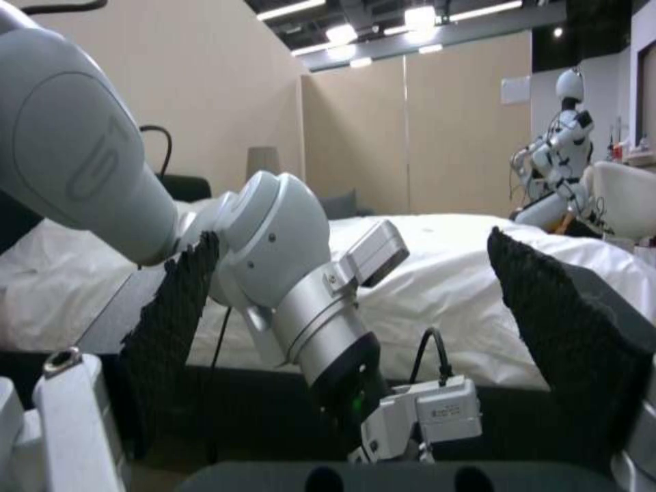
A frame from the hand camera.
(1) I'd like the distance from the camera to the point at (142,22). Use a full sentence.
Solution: The camera is separated from the point at (142,22) by 1.91 metres.
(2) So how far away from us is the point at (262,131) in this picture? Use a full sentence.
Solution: The estimated depth of the point at (262,131) from the camera is 3.16 metres.
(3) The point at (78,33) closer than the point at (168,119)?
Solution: Yes.
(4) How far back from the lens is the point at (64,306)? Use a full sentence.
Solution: The z-distance from the camera to the point at (64,306) is 0.93 metres.
